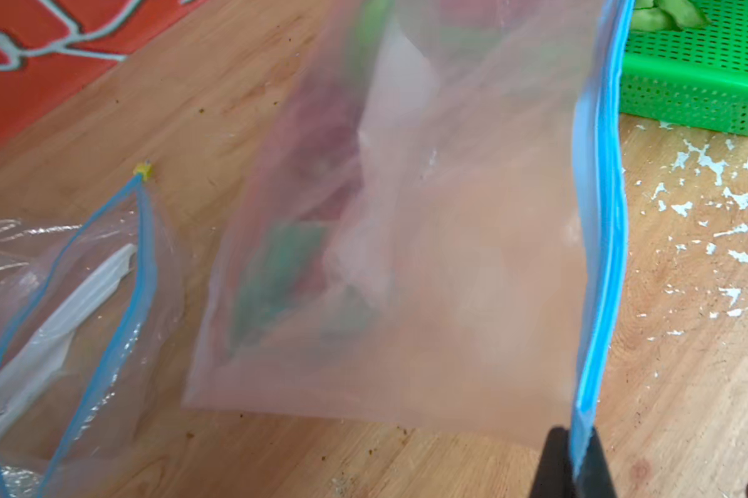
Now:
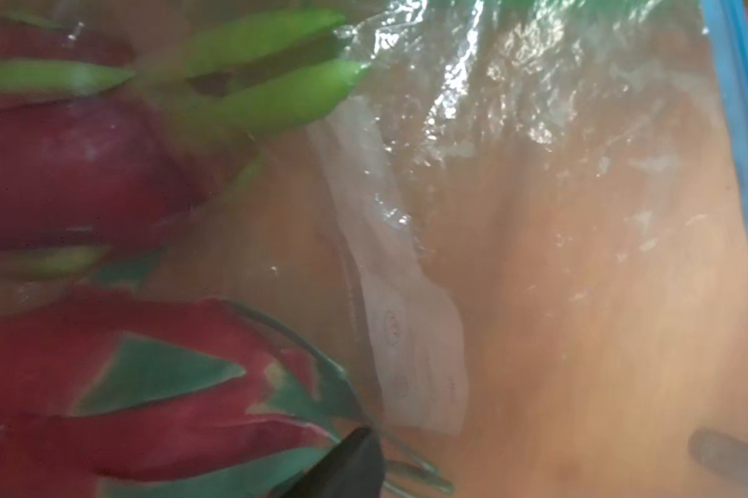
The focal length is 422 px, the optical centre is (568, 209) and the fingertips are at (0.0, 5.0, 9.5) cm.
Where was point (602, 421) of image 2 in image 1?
[677, 437]
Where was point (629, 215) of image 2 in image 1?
[723, 287]
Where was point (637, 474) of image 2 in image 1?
[698, 495]
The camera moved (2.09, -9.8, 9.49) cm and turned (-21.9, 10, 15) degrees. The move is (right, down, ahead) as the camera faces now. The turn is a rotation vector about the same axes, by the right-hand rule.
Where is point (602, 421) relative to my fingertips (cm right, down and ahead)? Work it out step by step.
Same point in image 1: (677, 437)
Lens distortion: small
With the camera's turn undone = (677, 437) rotated by (21.9, -10, -15) degrees = (622, 233)
Shift in y = 233 - 421 = -188 px
Pixels from centre = 233 - 209 = 24 px
Depth = (focal length · move down - pixels from centre · move ahead) / shift = (422 · (-9.8) - 24 · 9.49) / (-188) = (-4135.6 - 227.76) / (-188) = -4363.36 / (-188) = 23.2 cm
Right of the camera ≈ 1.9 cm
Down from the camera ≈ 11.0 cm
Offset = (right, down, depth) - fingertips = (1.9, 11.0, 23.2) - (0.0, 5.0, 9.5) = (1.9, 6.0, 13.7) cm
Between the fingers? no
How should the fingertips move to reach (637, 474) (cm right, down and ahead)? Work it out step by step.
Same point in image 1: (698, 495)
Lens distortion: small
With the camera's turn undone = (698, 495) rotated by (21.9, -10, -15) degrees = (646, 270)
Shift in y = 270 - 474 = -204 px
Pixels from centre = 270 - 209 = 61 px
Depth = (focal length · move down - pixels from centre · move ahead) / shift = (422 · (-9.8) - 61 · 9.49) / (-204) = (-4135.6 - 578.89) / (-204) = -4714.49 / (-204) = 23.1 cm
Right of the camera ≈ 3.8 cm
Down from the camera ≈ 13.6 cm
Offset = (right, down, depth) - fingertips = (3.8, 13.6, 23.1) - (0.0, 5.0, 9.5) = (3.8, 8.6, 13.6) cm
Between the fingers? no
